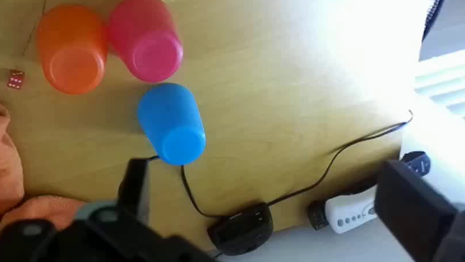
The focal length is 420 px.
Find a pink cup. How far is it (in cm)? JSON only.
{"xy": [147, 40], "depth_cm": 39.0}
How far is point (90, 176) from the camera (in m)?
0.566
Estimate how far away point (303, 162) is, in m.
0.639
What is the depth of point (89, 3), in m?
0.448
